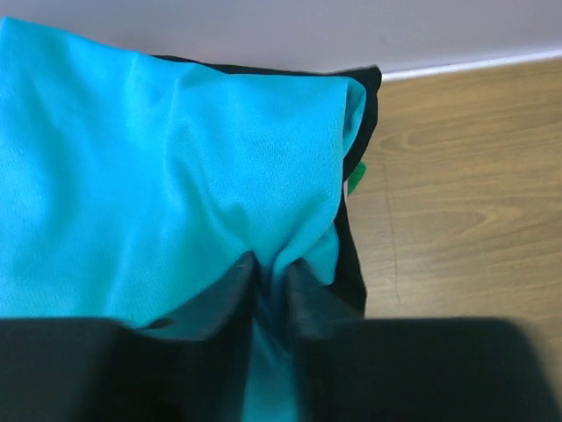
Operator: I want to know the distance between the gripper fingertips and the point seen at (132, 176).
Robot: 80mm
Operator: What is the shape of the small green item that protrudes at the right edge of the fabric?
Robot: Small and roughly angular
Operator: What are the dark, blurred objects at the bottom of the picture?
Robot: They appear to be the fingers of a gripper.
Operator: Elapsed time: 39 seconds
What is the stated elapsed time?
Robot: 39 seconds
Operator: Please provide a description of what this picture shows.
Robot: Dark, blurred gripper fingers are positioned at a bright blue cloth that lies over a black item, beside a pale surface and a brown wood-grain surface.
